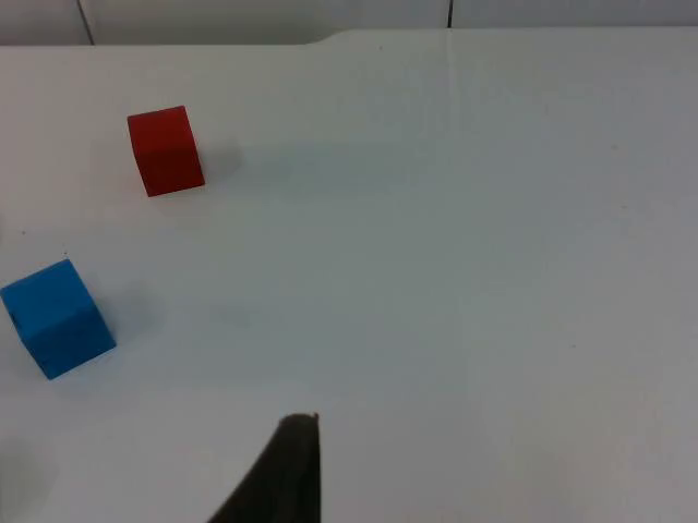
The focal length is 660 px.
the red cube at (165,148) width estimate = 48 mm
3D dist the red cube at (165,148) to the blue cube at (58,317) = 172 mm
the red cube at (165,148) camera depth = 535 mm
